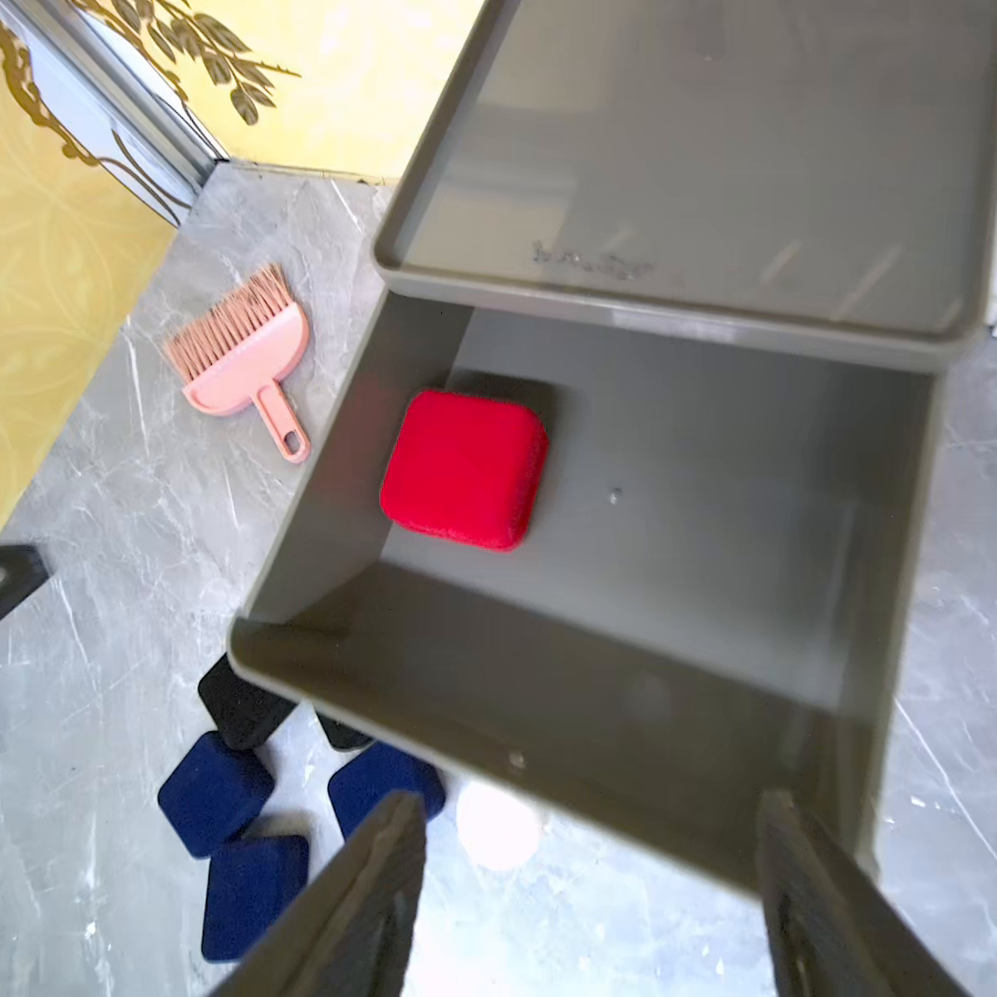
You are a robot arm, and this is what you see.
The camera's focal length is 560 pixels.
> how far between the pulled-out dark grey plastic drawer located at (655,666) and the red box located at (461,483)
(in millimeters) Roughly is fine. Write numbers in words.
ninety-eight millimetres
